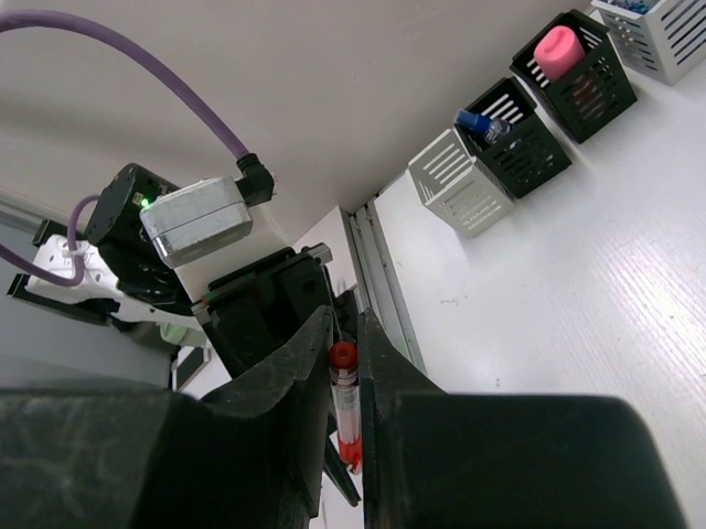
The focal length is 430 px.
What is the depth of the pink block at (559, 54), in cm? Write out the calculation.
Physical size ≈ 4.5 cm
Opposite edges: (543, 36), (572, 68)
Apparent size = √((572 - 543)² + (68 - 36)²) = 43 px
Distance from the camera = focal length · physical size / apparent size = 430 · 4.5 / 43 = 45.0 cm
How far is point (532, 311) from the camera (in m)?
0.483
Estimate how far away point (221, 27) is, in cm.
55.6
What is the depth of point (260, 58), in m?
0.596
